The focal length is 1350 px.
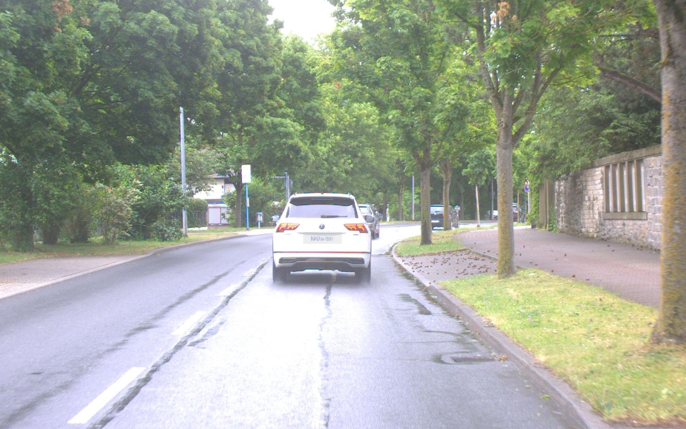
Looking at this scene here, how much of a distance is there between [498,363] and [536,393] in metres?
2.30

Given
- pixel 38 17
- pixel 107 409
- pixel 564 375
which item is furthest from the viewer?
pixel 38 17

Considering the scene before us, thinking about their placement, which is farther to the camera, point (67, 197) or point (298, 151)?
point (298, 151)

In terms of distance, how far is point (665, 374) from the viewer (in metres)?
10.1

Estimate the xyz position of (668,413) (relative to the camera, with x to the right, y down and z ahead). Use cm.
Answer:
(216, 131, 901)

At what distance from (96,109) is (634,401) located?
95.3ft

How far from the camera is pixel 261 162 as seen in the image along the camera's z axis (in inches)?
2902

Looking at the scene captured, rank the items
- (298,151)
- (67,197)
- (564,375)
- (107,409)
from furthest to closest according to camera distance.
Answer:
1. (298,151)
2. (67,197)
3. (564,375)
4. (107,409)

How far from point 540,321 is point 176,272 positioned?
14311mm

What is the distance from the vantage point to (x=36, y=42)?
2590 centimetres

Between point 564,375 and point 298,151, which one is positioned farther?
point 298,151

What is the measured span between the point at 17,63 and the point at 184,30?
10.4 metres

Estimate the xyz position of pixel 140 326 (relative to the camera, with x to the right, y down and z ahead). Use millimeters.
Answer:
(-2465, 1353, 16446)

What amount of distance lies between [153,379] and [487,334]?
5.06 m

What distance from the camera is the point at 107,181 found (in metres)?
41.8

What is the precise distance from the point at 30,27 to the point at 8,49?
609 mm

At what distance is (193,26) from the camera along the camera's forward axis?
35.8m

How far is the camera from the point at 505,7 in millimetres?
19242

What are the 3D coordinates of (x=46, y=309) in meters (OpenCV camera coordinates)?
(-4.11, 1.31, 18.72)

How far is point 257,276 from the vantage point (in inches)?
1071

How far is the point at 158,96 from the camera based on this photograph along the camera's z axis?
35.3 meters

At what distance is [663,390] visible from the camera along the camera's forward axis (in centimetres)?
966

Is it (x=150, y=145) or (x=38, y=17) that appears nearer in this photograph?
(x=38, y=17)
